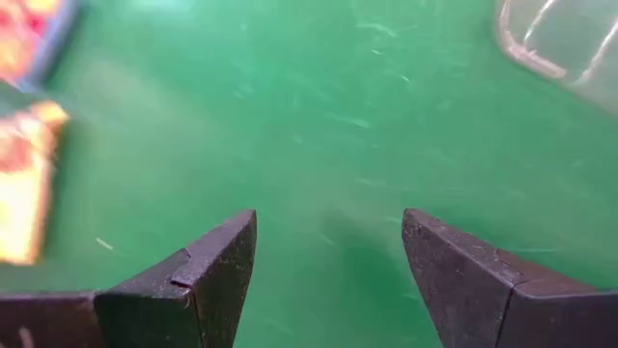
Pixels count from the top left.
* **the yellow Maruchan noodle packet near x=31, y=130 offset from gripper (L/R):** left: 8.9 inches
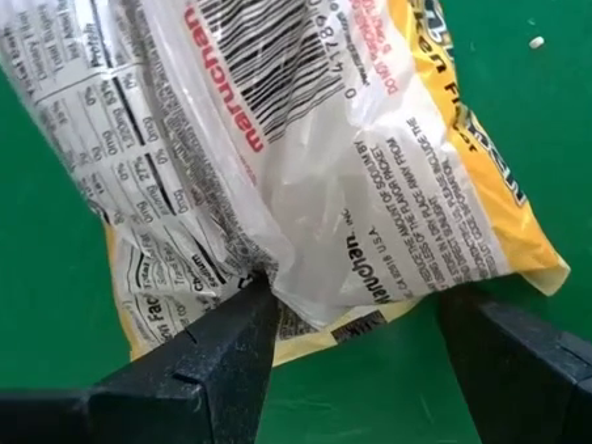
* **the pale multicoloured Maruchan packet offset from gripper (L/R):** left: 0.8 inches
